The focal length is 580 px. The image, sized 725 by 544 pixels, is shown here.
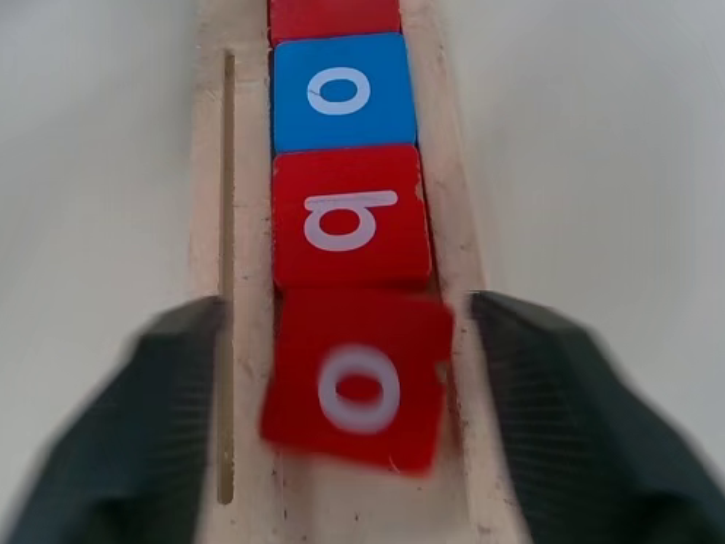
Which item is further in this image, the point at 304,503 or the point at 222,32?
the point at 222,32

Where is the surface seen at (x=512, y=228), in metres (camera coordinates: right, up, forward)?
(0.034, 0.010, 0.134)

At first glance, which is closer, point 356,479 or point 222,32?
point 356,479

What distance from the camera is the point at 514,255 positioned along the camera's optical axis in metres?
0.132

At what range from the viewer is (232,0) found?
147mm

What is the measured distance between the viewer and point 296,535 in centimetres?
10.1

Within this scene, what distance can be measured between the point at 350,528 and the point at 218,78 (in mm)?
105

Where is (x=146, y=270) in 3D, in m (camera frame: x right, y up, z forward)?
(-0.051, 0.000, 0.132)

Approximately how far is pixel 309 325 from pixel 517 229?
56mm

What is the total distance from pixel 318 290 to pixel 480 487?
4.5 centimetres

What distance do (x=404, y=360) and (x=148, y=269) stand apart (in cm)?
6.6

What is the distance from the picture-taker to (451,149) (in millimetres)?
131

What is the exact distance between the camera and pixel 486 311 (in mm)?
100

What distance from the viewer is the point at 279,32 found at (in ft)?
0.443

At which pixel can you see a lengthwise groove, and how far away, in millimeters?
[223, 282], 117 millimeters

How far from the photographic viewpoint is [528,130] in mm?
144

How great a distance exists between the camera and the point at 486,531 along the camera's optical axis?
101 mm
